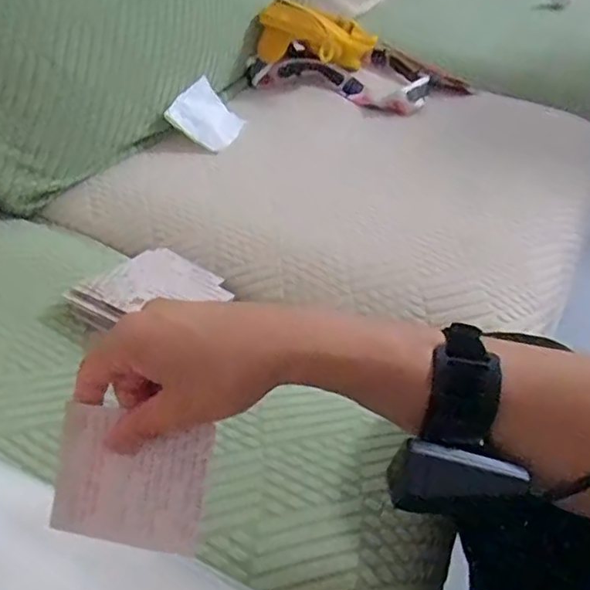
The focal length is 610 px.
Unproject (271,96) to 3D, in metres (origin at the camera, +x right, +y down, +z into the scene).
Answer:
(-0.034, -0.286, 0.881)

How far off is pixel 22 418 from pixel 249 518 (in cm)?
19.5

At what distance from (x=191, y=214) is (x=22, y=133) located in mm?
195

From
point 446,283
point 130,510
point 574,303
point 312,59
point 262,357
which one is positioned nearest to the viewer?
point 262,357

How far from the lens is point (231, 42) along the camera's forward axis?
862mm

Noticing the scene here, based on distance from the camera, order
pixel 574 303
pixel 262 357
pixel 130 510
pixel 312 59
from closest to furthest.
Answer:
pixel 262 357 < pixel 130 510 < pixel 312 59 < pixel 574 303

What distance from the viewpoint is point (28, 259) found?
0.615 m

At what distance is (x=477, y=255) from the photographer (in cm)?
61.0

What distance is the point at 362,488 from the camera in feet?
1.429

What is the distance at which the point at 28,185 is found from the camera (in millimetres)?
663

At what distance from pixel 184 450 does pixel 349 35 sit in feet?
2.384

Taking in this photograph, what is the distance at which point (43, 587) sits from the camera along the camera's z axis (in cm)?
37.6

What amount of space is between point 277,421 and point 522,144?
0.672 m

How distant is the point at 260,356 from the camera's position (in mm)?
327

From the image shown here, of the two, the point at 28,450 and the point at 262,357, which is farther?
the point at 28,450

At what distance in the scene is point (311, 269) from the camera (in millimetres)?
594

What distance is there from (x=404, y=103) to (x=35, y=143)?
0.478 m

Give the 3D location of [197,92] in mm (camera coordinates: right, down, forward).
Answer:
(-125, -259, 782)

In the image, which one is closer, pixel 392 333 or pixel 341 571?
pixel 392 333

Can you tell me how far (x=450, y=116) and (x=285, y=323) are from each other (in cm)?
67.9

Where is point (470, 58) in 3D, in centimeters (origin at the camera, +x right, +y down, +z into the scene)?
(40.9, -55.2, 143.1)

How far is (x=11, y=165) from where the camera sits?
0.646 m

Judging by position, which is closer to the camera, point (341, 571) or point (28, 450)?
point (341, 571)
